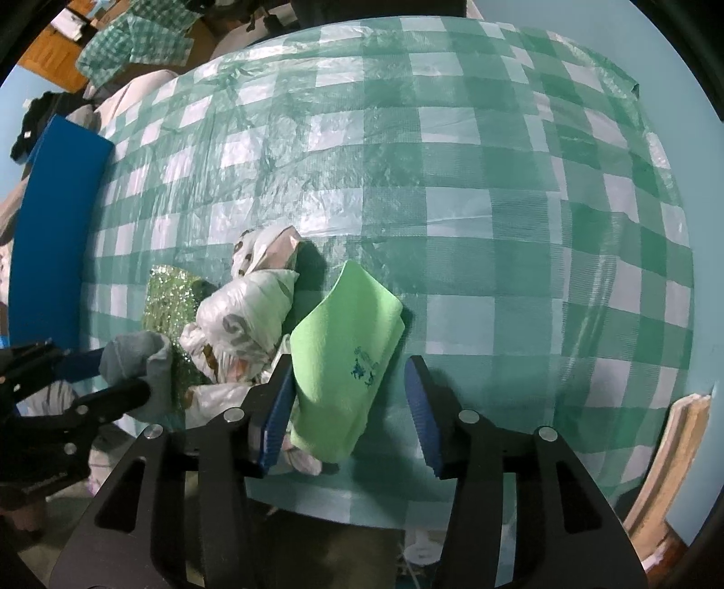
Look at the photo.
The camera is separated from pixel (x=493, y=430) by 3 inches.
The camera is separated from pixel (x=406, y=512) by 5 inches.
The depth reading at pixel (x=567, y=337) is 5 inches.
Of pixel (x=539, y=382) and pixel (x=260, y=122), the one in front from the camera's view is pixel (x=539, y=382).
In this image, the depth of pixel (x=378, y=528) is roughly 5 inches.
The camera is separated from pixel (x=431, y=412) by 3 inches.
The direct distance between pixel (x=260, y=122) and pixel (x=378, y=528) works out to 11 inches.
